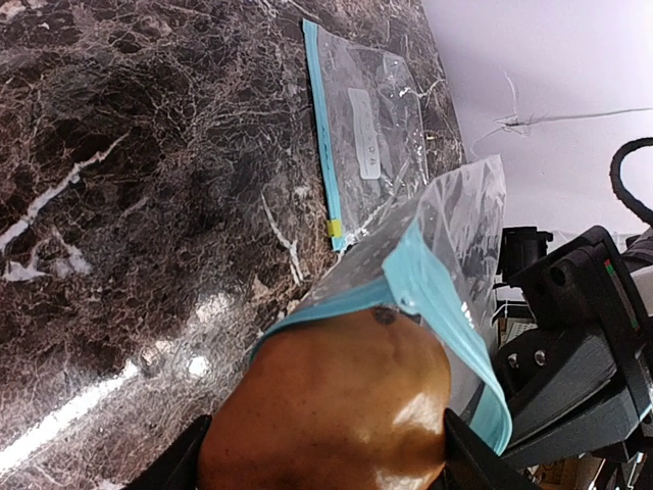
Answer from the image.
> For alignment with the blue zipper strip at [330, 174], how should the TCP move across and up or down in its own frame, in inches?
The in-plane displacement from the gripper axis to the blue zipper strip at [330, 174] amounts to 0.2 inches right and 1.1 inches up.
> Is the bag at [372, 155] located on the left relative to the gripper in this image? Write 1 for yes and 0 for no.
0
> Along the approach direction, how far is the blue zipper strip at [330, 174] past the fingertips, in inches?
Measured along the approach axis, the fingertips are short of the blue zipper strip at [330, 174] by 8.4 inches.
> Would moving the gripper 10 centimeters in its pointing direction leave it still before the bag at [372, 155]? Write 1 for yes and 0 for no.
1
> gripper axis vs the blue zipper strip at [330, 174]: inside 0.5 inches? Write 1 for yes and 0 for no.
0
